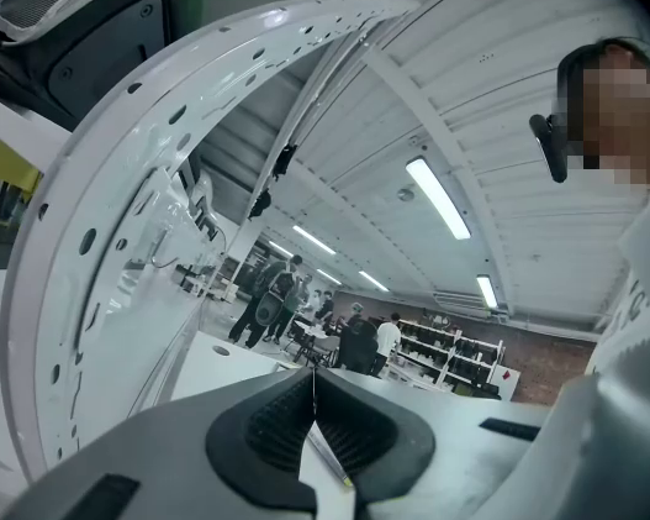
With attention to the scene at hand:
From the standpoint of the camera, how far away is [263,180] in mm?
789

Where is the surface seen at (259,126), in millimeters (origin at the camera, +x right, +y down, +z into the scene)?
(-203, -437, 521)

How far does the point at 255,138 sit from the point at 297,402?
0.748m

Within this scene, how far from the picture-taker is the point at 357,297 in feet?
15.203

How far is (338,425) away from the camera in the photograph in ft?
0.248

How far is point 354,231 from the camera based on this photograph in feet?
12.378

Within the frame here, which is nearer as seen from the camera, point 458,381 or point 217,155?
point 217,155

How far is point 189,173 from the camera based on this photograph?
42.1 cm

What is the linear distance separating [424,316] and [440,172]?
3501mm

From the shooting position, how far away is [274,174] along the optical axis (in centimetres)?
99.2

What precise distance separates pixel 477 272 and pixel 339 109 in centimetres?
342.1

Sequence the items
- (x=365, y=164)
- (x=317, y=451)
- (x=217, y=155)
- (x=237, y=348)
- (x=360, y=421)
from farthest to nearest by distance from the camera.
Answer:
1. (x=365, y=164)
2. (x=217, y=155)
3. (x=237, y=348)
4. (x=317, y=451)
5. (x=360, y=421)

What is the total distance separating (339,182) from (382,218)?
940mm

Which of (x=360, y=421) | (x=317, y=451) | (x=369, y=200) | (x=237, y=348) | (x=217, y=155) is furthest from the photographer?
(x=369, y=200)

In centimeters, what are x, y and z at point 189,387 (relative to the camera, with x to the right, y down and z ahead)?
(-25.7, 23.9, 25.4)

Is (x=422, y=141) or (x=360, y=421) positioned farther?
(x=422, y=141)

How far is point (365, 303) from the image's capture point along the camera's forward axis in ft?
16.035

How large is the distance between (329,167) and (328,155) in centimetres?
22.6

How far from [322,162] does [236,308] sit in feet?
11.328

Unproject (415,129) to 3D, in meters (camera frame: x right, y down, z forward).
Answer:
(0.861, -1.250, 1.523)

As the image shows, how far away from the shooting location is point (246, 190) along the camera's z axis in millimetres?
948

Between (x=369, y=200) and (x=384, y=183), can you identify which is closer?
(x=384, y=183)

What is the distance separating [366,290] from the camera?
4.831 m
